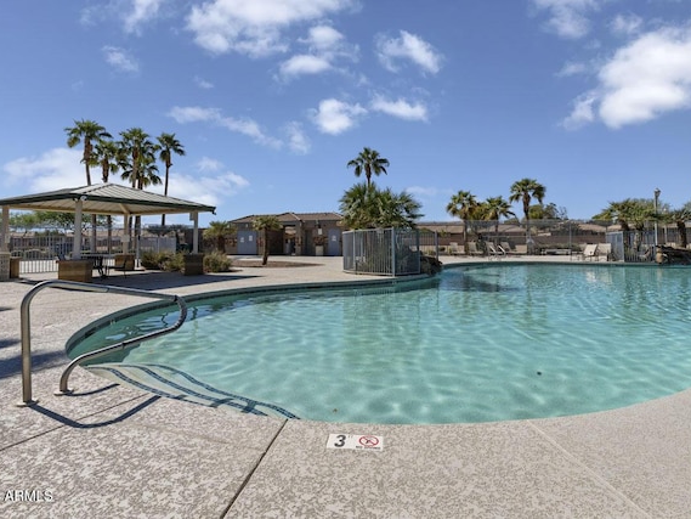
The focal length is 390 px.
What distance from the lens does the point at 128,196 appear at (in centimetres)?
1306

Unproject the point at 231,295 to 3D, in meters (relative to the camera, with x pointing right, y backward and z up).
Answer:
(-3.06, -10.67, -0.98)

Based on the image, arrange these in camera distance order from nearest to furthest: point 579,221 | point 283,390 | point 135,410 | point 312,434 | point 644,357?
1. point 312,434
2. point 135,410
3. point 283,390
4. point 644,357
5. point 579,221

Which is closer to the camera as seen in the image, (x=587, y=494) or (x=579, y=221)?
(x=587, y=494)

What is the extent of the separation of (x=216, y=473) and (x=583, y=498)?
182cm

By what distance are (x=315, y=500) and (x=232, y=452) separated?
0.69 m

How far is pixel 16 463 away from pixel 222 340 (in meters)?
4.10

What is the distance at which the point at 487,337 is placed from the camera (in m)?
6.58

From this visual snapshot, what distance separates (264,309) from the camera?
9.23 meters

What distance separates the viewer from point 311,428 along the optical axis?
2628mm

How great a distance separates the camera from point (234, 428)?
2.65 meters

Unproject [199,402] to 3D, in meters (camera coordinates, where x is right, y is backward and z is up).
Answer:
(-1.39, -3.80, -1.37)

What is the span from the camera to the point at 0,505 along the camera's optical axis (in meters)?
1.89

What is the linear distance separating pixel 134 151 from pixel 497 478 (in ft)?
113

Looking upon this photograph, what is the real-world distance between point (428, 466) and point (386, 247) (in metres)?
13.0

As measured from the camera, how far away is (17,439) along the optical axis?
2.52 metres

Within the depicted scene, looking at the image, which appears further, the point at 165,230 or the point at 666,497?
the point at 165,230

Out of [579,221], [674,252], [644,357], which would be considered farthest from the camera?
[579,221]

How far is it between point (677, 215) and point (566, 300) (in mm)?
21669

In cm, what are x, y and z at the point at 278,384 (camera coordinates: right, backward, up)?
(-75, -448, -142)

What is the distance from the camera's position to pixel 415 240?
15.8 m

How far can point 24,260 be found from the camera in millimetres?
18983

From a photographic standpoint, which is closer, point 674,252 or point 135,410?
point 135,410
